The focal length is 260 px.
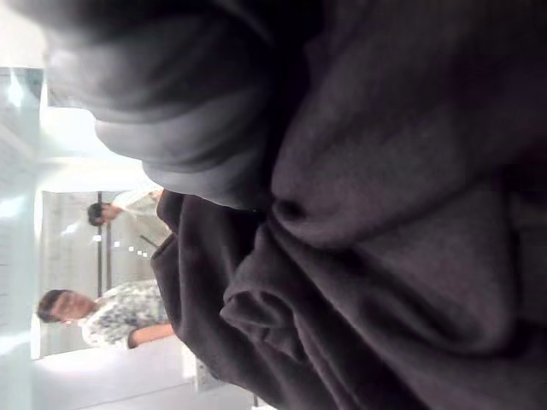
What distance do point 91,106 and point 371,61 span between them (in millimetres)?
61

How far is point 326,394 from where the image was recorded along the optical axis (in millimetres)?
86

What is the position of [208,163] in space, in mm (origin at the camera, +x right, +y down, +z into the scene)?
(-15, -13, 69)

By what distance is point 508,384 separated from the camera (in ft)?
0.141

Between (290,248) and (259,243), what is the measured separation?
10mm

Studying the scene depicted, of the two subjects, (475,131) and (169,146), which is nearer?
(475,131)

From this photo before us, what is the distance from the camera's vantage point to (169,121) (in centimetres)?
6.0

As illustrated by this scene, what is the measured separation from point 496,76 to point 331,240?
62mm

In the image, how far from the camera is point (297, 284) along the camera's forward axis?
0.069m

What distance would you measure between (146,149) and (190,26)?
0.105 feet

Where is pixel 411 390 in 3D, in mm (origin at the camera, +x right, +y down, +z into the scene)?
(32, 39, 57)

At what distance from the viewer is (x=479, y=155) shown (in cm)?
4.6

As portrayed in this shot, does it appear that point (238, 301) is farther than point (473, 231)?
Yes

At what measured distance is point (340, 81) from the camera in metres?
0.049

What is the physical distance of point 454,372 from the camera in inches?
1.89

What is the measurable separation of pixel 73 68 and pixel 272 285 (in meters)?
0.064

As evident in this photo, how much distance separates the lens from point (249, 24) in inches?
2.01

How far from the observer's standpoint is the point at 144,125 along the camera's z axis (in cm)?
6.3

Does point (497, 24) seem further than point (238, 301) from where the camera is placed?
No

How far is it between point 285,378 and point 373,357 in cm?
4.5

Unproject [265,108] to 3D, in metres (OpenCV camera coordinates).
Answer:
(0.000, -0.025, 0.063)
